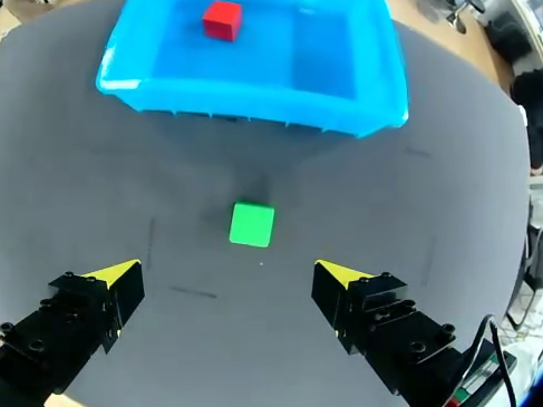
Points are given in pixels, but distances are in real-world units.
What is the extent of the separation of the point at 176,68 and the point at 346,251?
9.38 inches

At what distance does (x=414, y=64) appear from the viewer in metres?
0.217

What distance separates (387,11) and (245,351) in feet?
1.147

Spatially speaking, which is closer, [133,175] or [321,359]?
[133,175]

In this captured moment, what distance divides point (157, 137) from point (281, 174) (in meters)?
0.117

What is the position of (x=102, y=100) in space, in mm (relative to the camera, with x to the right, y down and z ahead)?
(-173, -105, 181)

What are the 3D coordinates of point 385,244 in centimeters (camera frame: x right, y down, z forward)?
(11.6, 4.3, 21.9)

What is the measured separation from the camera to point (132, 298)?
81mm

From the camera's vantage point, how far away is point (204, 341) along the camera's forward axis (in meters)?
0.204

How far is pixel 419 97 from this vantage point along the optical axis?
219 mm

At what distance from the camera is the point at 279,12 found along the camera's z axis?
0.634ft

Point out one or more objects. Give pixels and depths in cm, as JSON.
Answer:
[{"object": "blue plastic box", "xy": [249, 107], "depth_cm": 16.6}]

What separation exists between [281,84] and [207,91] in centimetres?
9.3

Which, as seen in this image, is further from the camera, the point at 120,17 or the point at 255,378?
the point at 255,378

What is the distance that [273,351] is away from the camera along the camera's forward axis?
211 millimetres

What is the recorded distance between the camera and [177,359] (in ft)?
0.662

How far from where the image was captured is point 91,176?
7.23 inches
